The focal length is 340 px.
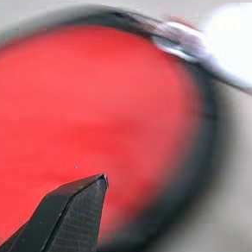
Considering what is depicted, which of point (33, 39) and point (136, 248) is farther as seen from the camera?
point (33, 39)

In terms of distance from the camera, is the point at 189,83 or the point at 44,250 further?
the point at 189,83

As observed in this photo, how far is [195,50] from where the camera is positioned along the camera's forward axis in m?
0.225

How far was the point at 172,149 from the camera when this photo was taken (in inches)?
7.16

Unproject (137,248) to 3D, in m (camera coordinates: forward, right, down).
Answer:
(0.150, 0.005, 0.055)

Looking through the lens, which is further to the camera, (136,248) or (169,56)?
(169,56)

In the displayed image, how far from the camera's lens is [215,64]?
0.219 metres

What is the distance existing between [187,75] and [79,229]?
0.151 meters

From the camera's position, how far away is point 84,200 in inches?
3.43

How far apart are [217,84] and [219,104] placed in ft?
0.057

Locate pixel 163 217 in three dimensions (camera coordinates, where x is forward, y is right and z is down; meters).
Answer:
(0.159, 0.018, 0.044)

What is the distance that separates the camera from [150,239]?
152 mm

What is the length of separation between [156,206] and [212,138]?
0.169ft

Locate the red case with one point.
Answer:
(55, 136)

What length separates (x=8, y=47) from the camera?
260 mm

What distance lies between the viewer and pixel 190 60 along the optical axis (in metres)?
0.221

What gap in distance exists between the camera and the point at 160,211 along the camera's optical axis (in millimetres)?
161

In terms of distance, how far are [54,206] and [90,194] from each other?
16mm
